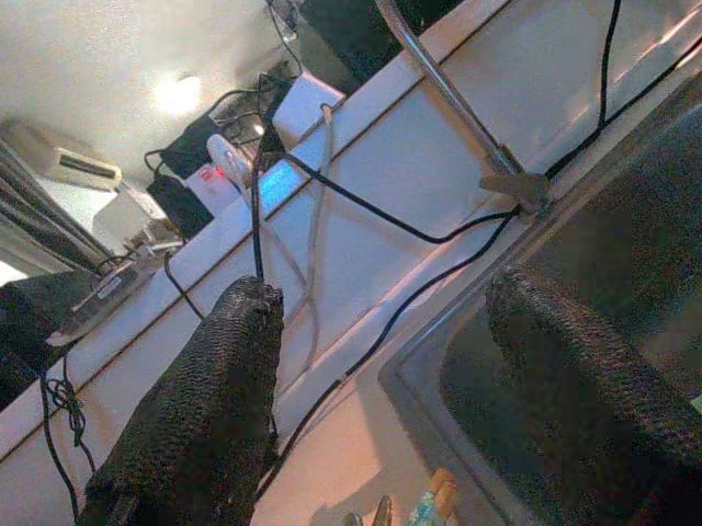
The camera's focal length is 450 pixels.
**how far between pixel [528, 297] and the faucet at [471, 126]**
Roughly 0.437 meters.

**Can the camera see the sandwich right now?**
No.

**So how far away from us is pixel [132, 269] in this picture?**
Maybe 0.444 meters.

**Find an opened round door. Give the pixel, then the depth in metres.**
The camera can't see the opened round door from here.

